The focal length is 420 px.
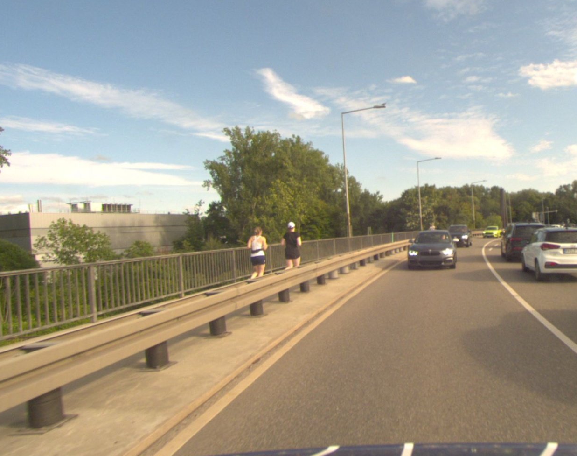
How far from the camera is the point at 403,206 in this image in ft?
241

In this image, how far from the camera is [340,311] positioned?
8530 millimetres

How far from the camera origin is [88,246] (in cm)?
6759

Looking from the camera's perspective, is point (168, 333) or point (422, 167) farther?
point (422, 167)

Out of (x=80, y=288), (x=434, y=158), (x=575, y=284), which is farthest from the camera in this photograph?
(x=434, y=158)

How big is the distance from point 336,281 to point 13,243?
72095 millimetres

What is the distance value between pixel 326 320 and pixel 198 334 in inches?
125

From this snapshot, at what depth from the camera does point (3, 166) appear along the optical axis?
324 ft

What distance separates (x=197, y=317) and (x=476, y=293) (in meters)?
7.12

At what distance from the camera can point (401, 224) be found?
68.2 meters

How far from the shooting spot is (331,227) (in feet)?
257

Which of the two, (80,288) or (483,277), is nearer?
(80,288)

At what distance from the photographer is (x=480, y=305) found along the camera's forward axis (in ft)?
26.7

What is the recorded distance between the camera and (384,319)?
7530 mm

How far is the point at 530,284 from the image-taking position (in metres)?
10.4

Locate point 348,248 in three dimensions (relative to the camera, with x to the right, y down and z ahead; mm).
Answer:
(3589, 1125, 23823)

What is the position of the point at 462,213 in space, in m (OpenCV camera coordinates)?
(27.93, -2.31, 63.32)

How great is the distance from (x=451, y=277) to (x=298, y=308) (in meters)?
6.50

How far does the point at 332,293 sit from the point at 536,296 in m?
4.85

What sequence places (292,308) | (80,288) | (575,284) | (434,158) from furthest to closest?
(434,158) > (575,284) > (292,308) > (80,288)

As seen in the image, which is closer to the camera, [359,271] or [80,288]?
[80,288]

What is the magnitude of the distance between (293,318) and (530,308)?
4604 mm

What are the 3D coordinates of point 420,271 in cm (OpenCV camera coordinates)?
(490, 160, 1482)
